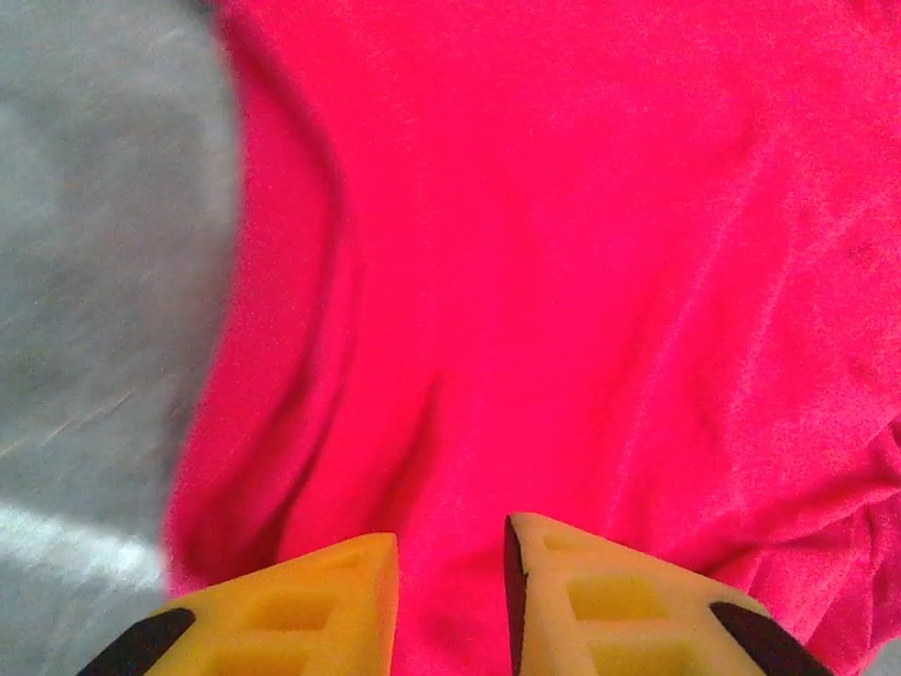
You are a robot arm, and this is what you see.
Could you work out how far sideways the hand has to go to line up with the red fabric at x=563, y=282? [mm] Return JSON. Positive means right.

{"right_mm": 38}

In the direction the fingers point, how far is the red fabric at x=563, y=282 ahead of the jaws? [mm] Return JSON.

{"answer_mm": 111}

